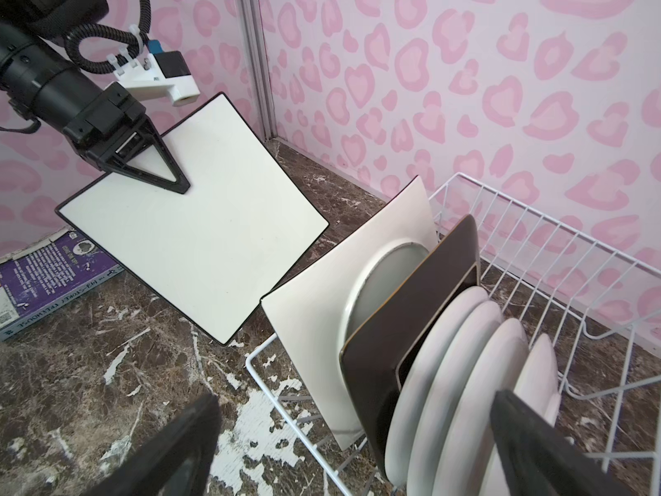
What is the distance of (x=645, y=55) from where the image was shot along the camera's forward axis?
28.1cm

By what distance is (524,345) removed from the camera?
0.23m

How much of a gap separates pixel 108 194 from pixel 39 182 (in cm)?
36.3

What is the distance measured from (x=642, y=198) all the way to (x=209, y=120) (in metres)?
0.58

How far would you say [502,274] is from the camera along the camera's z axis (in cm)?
45.7

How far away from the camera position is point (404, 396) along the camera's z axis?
207 millimetres

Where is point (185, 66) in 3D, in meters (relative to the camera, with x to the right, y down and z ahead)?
(-0.168, -0.200, 0.342)

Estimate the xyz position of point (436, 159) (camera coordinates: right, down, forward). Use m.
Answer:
(0.206, -0.158, 0.517)

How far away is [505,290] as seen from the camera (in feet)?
1.51

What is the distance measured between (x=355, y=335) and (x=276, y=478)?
0.768ft

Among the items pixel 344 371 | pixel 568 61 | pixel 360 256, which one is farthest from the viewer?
pixel 568 61

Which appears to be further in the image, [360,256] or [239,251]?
[239,251]

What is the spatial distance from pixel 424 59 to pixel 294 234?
0.34 meters

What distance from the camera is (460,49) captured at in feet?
1.32

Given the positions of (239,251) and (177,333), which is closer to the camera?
(239,251)

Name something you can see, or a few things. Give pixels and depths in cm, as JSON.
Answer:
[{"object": "book", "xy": [41, 283], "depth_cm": 45.7}, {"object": "white square plate", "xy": [324, 327], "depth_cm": 22.7}, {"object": "brown-black plate", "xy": [410, 335], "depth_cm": 20.9}]

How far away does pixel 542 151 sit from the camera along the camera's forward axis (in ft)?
1.29

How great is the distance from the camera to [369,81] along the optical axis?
0.53 m
